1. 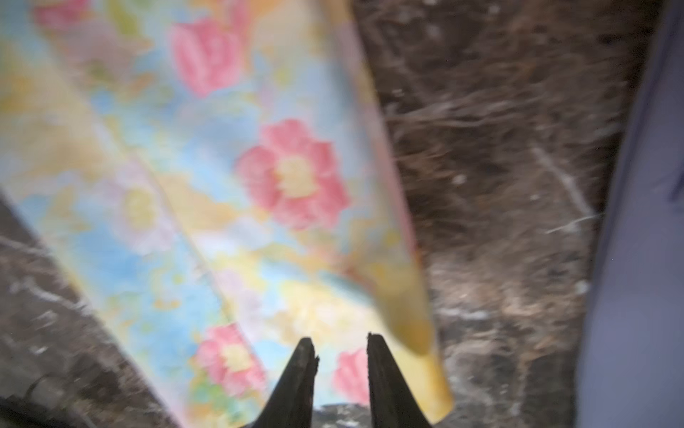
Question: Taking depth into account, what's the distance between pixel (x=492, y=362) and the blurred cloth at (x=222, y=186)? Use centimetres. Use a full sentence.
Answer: The segment joining pixel (x=492, y=362) and the blurred cloth at (x=222, y=186) has a length of 15.7 cm.

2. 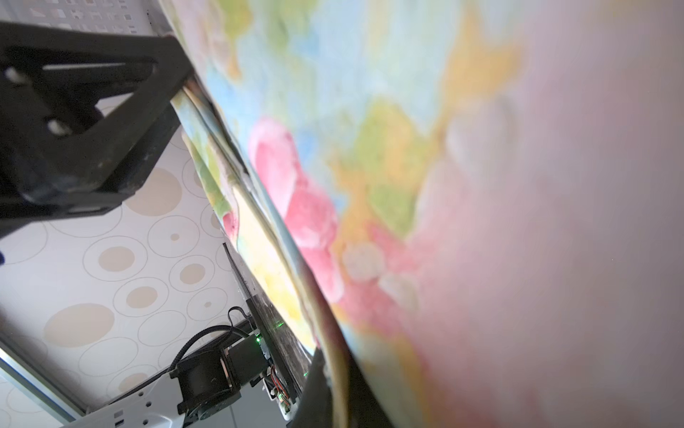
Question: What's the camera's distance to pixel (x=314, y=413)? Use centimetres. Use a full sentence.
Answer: From the viewpoint of this photo, pixel (x=314, y=413) is 6.0 cm away.

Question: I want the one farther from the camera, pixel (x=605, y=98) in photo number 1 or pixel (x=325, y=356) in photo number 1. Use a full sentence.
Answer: Checking pixel (x=605, y=98) in photo number 1 against pixel (x=325, y=356) in photo number 1, the farther from the camera turns out to be pixel (x=325, y=356) in photo number 1.

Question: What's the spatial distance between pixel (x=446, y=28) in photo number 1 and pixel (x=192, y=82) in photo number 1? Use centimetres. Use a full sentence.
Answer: Measured in 3D, the distance from pixel (x=446, y=28) in photo number 1 to pixel (x=192, y=82) in photo number 1 is 10.3 cm.

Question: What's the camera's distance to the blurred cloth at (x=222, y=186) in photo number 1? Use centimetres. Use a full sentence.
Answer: The camera sees the blurred cloth at (x=222, y=186) in photo number 1 at a depth of 11.3 cm.

